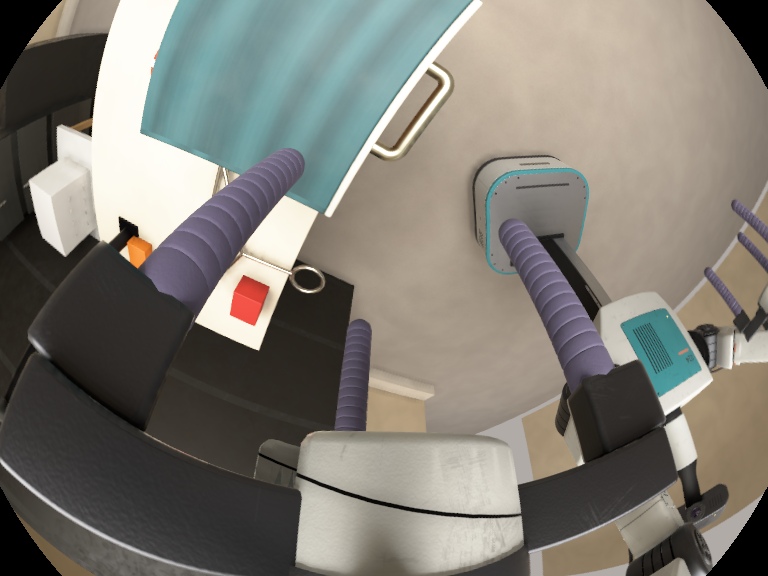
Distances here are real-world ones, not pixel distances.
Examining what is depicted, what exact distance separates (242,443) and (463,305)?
1.43m

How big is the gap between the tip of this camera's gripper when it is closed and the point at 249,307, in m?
0.41

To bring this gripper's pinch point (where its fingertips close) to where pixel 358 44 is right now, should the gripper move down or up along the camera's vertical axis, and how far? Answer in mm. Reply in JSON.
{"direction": "up", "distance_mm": 127}

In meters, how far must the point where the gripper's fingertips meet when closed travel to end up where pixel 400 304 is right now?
1.50

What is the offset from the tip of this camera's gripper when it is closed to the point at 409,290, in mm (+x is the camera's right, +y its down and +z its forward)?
(149, 38, 1405)

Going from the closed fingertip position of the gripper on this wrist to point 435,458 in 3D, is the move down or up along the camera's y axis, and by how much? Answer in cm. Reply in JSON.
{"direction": "down", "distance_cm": 5.0}

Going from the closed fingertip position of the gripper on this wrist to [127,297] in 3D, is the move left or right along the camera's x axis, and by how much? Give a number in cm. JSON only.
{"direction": "left", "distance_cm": 4.4}

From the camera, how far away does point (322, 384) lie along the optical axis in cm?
100.5

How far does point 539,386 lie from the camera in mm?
2562

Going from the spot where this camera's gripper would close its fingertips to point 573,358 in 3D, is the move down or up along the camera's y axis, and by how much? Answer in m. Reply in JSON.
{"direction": "down", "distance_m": 0.045}

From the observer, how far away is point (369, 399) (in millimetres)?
2106

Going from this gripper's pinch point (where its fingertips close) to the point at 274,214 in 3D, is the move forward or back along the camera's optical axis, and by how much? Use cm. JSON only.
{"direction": "forward", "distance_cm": 23.6}

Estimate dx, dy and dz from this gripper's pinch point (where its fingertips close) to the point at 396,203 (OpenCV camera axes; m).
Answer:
(0.056, -0.371, 1.033)

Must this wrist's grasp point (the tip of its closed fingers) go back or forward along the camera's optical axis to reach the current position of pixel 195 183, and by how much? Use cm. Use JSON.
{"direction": "forward", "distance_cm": 18.8}

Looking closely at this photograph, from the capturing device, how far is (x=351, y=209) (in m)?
1.20

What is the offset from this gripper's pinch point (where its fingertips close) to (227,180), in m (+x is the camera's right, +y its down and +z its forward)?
(-0.234, -0.136, 0.175)

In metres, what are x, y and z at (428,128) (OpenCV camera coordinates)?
(0.184, -0.659, 0.928)

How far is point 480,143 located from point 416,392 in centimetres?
207.7

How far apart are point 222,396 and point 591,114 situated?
196.9 centimetres

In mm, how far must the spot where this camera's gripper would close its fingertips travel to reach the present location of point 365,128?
85
